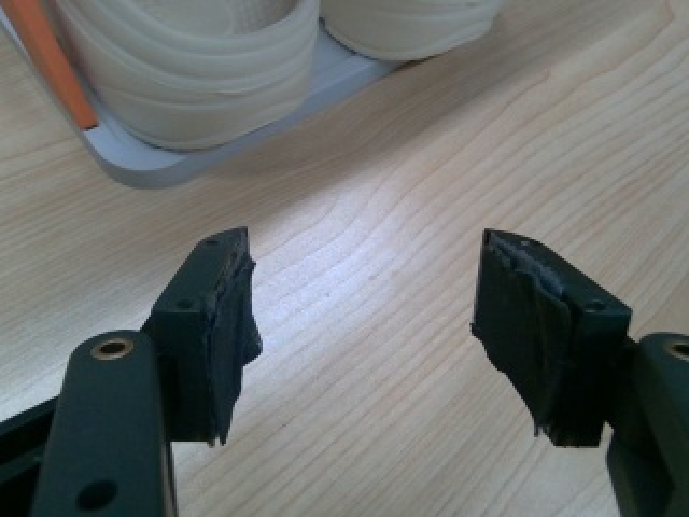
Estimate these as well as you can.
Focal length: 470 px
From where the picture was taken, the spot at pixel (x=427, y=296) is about 18.8 cm away.
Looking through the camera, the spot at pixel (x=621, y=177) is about 24.0 cm away.
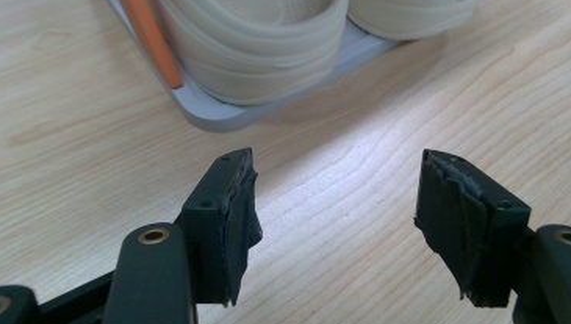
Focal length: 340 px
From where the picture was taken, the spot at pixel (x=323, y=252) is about 16.3 cm away.
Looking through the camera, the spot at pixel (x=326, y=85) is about 21.0 cm away.
